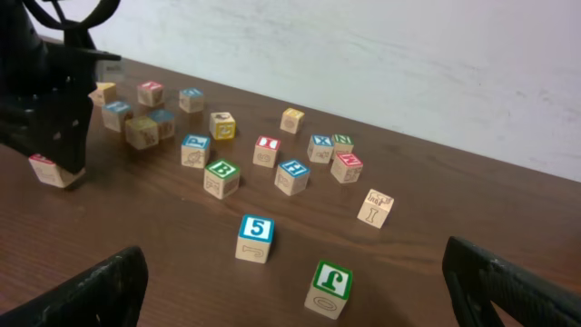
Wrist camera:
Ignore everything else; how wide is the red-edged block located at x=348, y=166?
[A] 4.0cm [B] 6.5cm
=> [A]
